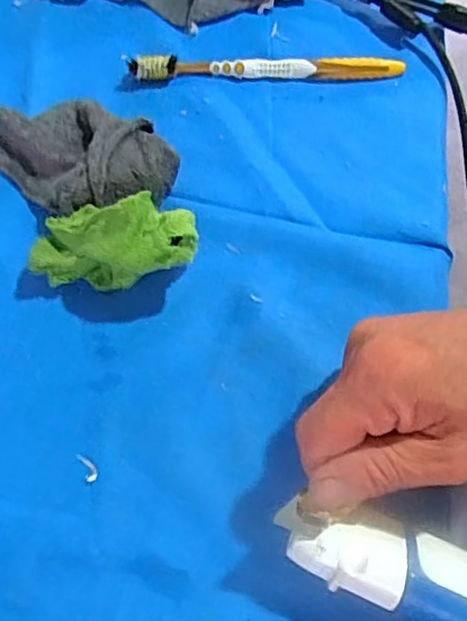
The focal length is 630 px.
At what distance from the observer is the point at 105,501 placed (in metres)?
0.30

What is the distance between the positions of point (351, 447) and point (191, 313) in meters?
0.13

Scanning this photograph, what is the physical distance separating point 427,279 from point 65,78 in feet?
0.92

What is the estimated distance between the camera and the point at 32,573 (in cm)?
28.9

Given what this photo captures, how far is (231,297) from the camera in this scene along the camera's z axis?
34.9 cm

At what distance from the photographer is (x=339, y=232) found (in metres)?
0.37

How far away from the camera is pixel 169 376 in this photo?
332 millimetres

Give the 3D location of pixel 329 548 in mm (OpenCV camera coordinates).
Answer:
(39, 96, 257)

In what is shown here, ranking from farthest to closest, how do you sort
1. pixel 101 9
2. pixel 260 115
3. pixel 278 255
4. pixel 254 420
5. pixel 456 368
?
pixel 101 9, pixel 260 115, pixel 278 255, pixel 254 420, pixel 456 368

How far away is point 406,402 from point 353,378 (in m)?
0.02

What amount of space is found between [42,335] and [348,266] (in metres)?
0.17

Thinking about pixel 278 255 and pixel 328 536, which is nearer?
pixel 328 536

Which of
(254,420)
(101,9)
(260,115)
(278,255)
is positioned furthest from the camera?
(101,9)

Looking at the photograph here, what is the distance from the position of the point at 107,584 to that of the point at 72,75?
12.88 inches

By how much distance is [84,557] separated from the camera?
0.29 metres

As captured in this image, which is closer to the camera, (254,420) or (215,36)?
(254,420)

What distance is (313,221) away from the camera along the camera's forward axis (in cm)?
37.3

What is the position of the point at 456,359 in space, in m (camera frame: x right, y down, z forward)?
(0.087, 0.019, 0.243)

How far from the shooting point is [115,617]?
0.920ft

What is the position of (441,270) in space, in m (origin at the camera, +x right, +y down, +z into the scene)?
(0.119, -0.023, 0.356)

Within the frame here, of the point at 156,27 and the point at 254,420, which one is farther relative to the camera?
the point at 156,27

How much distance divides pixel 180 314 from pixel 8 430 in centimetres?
10.5

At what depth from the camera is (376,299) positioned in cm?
35.0
